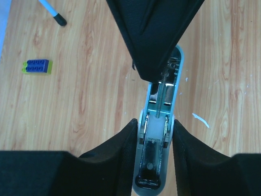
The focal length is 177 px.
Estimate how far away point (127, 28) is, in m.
0.102
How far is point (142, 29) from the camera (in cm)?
10.3
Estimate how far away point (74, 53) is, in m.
0.408
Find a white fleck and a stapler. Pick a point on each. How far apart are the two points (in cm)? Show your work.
White fleck: at (201, 119), depth ≈ 28.1 cm
Stapler: at (159, 98), depth ≈ 12.9 cm
Gap across the image ≈ 7.7 cm
Depth gap = 28.1 - 12.9 = 15.2 cm
Straight-line distance = √(gap across the image² + depth gap²) = √(7.7² + 15.2²) = 17.0 cm
